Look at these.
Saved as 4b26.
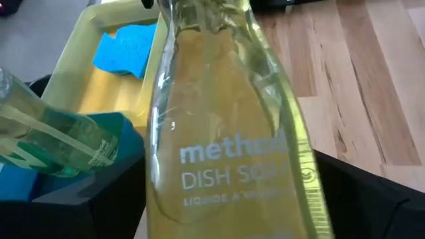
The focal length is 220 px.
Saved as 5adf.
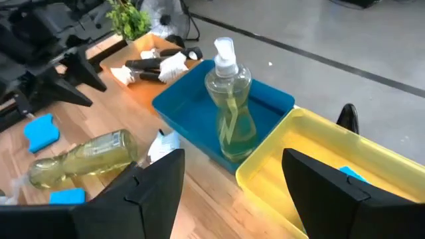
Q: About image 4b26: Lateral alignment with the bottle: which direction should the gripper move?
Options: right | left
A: left
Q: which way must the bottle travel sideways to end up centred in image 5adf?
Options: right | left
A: right
